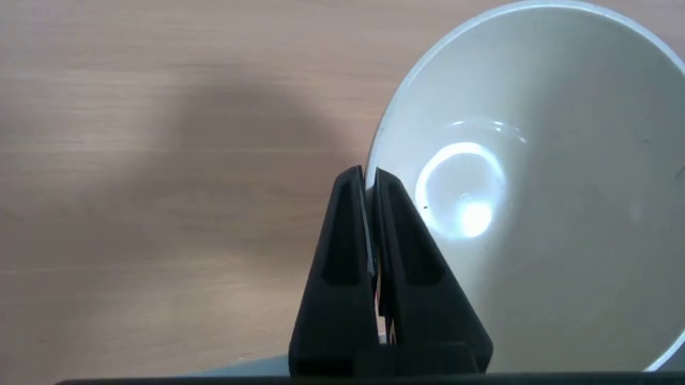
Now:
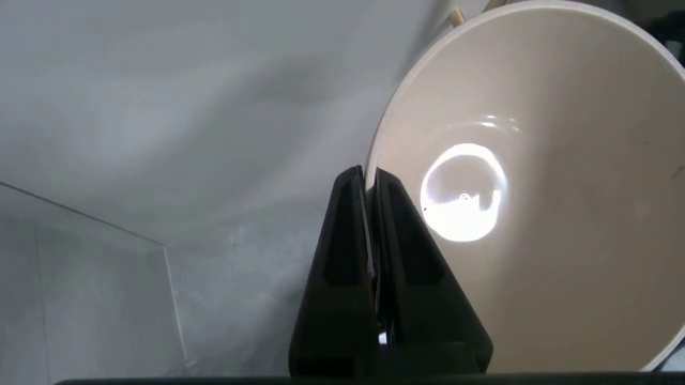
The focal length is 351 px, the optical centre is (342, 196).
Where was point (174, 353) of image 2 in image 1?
out of view
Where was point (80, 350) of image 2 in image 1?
out of view
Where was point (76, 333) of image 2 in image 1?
out of view
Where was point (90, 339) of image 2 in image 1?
out of view
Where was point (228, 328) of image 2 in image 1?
out of view
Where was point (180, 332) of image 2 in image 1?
out of view
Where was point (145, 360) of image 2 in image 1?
out of view
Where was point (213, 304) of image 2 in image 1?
out of view
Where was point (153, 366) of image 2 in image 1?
out of view
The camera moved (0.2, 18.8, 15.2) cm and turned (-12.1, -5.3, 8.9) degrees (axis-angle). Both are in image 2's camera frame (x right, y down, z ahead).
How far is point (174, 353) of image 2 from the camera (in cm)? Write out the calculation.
Match in image 1: out of view, so can't triangulate
Depth: about 61.6 cm
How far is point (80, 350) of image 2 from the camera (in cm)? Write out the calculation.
Match in image 1: out of view, so can't triangulate
Depth: about 37.9 cm
